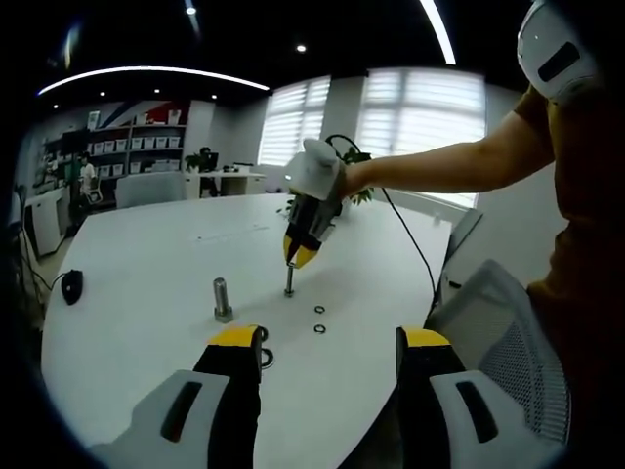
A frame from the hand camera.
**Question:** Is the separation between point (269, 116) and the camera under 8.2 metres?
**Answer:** Yep

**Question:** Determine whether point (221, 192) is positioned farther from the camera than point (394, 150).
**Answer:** Yep

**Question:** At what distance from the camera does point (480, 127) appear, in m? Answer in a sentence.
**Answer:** I'd say 1.52 metres.

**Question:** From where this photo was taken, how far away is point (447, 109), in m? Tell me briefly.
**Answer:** 1.72 metres or so.

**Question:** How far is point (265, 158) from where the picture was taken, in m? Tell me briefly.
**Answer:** Approximately 3.74 metres.

